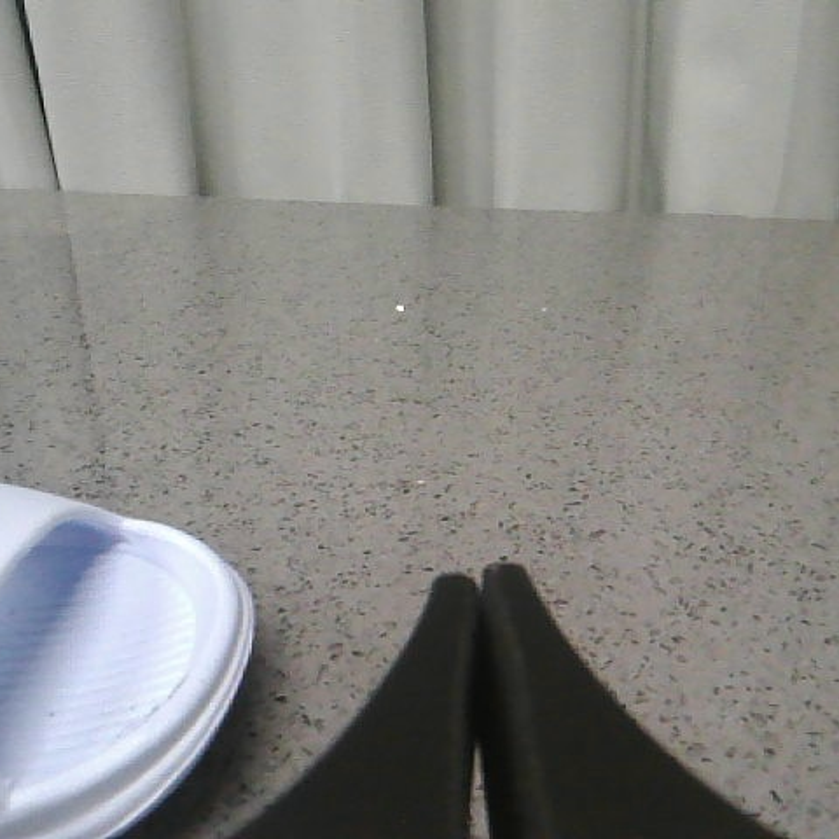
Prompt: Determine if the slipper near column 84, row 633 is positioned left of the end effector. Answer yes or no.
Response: yes

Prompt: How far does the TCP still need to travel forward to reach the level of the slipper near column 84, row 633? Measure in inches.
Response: 3 inches

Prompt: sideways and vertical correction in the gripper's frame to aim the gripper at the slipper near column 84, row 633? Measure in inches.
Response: left: 4 inches, down: 2 inches

